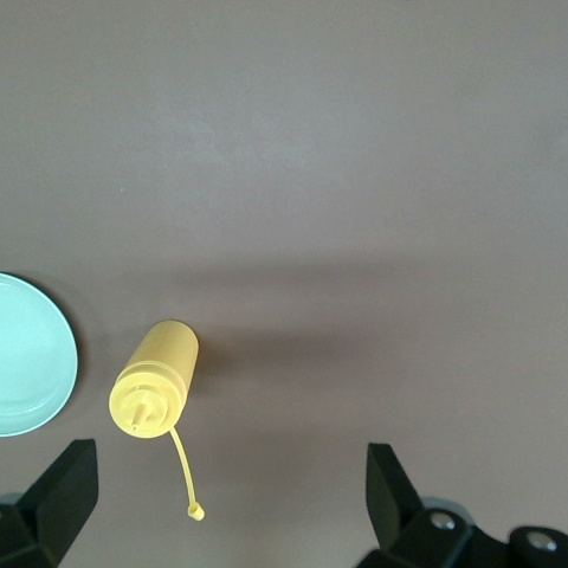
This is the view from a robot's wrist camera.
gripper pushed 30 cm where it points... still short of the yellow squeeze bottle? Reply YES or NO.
NO

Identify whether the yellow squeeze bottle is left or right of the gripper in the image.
left

